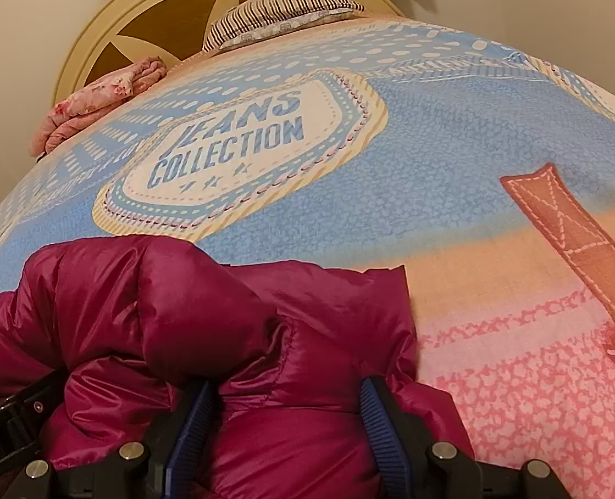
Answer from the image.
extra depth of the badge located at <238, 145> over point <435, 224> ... 13 cm
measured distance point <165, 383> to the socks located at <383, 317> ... can't see any socks
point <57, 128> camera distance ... 92 cm
